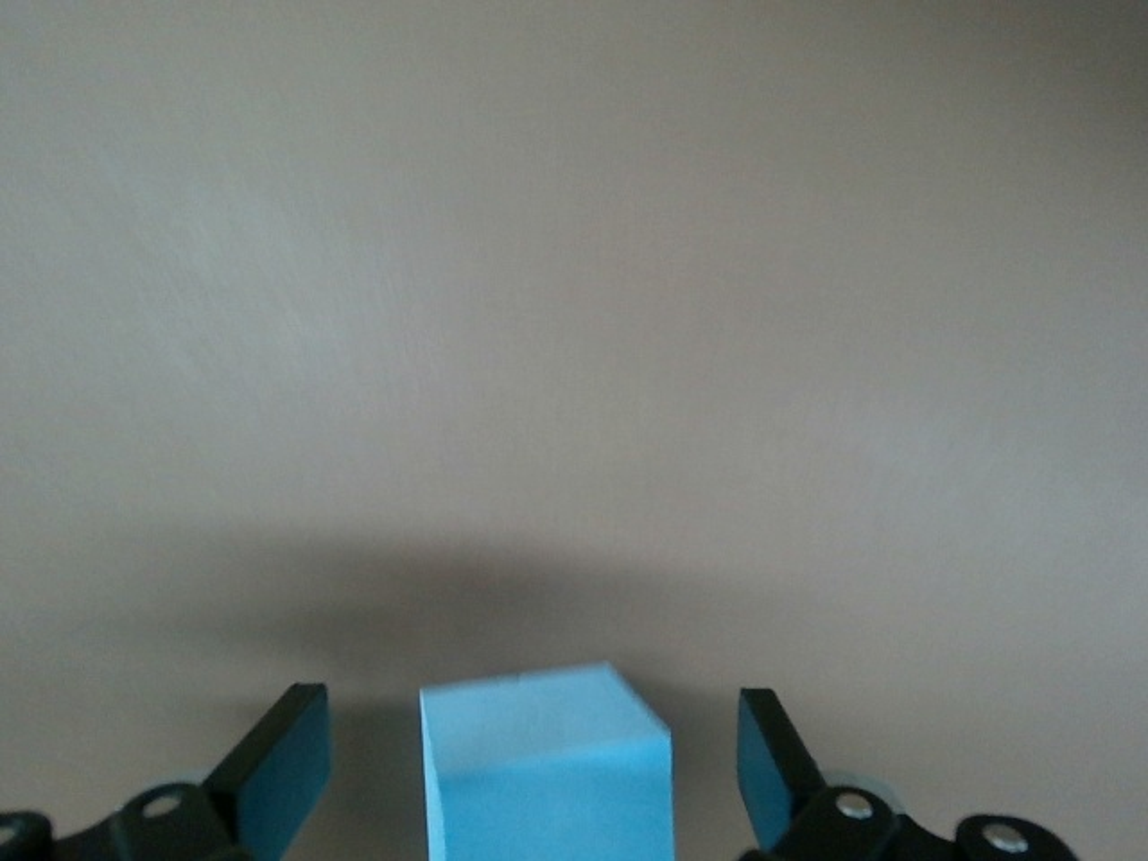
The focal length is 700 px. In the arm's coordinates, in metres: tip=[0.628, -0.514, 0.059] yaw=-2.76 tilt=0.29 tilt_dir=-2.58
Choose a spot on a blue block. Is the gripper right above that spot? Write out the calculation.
Blue block: pixel (542, 763)
Where the gripper would land: (497, 630)
Gap right in the picture ≈ -0.001 m
Gap up in the picture ≈ -0.010 m
Picture right, in the arm's axes = (cos(yaw), sin(yaw)) = (cos(-2.76), sin(-2.76)) = (-0.928, -0.372)
Picture up, in the arm's axes = (-sin(yaw), cos(yaw)) = (0.372, -0.928)
Move = gap right * picture right + gap up * picture up = -0.001 * (-0.928, -0.372) + (-0.010) * (0.372, -0.928) = (-0.003, 0.010) m
Target = tip + move = (0.628, -0.514) + (-0.003, 0.010) = (0.625, -0.504) m
Length of the move = sqrt((-0.003)^2 + 0.010^2) = 0.010 m
Lined up (within 0.02 m)? 0.010 < 0.02, so yes
